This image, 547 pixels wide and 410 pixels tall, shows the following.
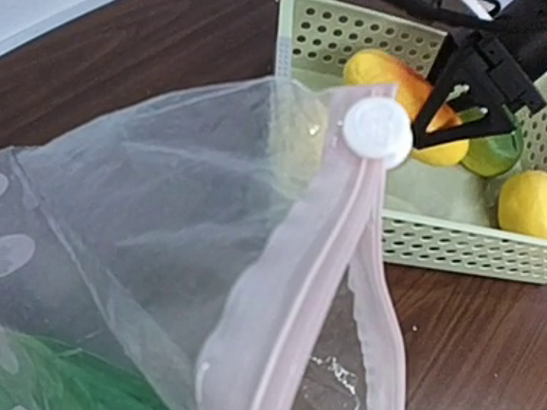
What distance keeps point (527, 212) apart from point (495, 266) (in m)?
0.054

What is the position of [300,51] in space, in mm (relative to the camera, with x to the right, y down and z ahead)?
(26, -142, 436)

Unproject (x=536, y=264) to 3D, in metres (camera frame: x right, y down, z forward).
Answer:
(0.217, 0.046, 0.361)

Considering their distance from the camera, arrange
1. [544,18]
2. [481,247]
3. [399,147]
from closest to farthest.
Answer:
1. [399,147]
2. [544,18]
3. [481,247]

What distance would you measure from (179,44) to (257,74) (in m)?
0.082

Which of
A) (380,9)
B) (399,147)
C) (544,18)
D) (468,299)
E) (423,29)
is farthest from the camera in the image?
(380,9)

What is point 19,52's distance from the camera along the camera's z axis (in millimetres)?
403

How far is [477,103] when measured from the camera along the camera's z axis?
0.315 meters

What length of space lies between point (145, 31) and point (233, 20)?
92 millimetres

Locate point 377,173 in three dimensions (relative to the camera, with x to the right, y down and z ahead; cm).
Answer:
(2.4, -0.7, 11.3)

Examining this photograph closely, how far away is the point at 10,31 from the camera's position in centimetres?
41.9

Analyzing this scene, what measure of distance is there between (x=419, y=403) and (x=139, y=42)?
39.6 cm

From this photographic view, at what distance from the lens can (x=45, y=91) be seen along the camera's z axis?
386 millimetres

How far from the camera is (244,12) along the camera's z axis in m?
0.491

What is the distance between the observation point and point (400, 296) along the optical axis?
1.189 ft

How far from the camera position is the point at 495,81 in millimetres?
296

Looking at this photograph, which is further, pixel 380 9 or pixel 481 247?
pixel 380 9

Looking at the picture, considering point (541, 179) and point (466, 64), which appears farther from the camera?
point (541, 179)

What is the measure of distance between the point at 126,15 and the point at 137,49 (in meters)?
0.056

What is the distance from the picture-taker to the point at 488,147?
0.405 metres

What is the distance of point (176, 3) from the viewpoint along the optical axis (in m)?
0.477

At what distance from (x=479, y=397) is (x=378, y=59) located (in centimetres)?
26.9

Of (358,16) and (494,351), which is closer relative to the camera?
(494,351)
